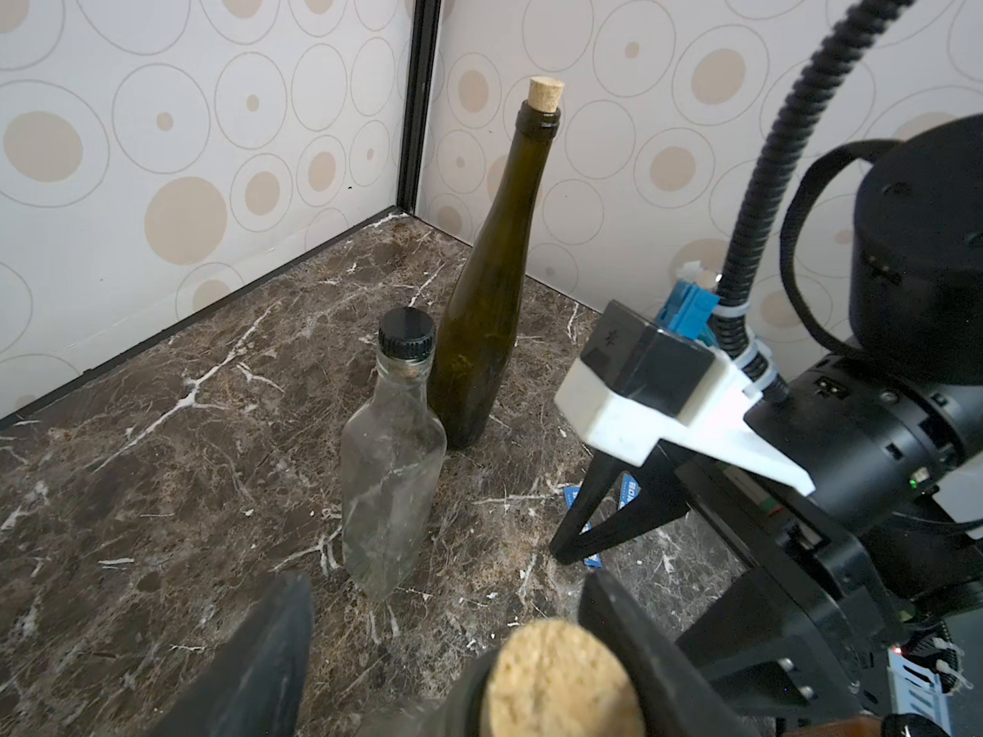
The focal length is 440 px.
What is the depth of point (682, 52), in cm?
56.1
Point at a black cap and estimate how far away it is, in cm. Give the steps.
Pixel: (406, 326)
Edge pixels: (378, 333), (434, 333)
Apparent size = 434 - 378 = 56 px
Real size ~ 2.7 cm
Distance = focal length * real size / apparent size = 440 * 2.7 / 56 = 21.2 cm
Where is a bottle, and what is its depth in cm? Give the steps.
Pixel: (393, 433)
Edge pixels: (342, 441), (441, 465)
Apparent size = sqrt((441 - 342)**2 + (465 - 441)**2) = 102 px
Real size ~ 6.2 cm
Distance = focal length * real size / apparent size = 440 * 6.2 / 102 = 26.7 cm
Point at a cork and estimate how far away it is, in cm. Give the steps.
Pixel: (560, 691)
Edge pixels: (489, 679), (628, 679)
Apparent size = 628 - 489 = 139 px
Real size ~ 2.1 cm
Distance = focal length * real size / apparent size = 440 * 2.1 / 139 = 6.6 cm
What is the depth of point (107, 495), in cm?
40.1
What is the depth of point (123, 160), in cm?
45.4
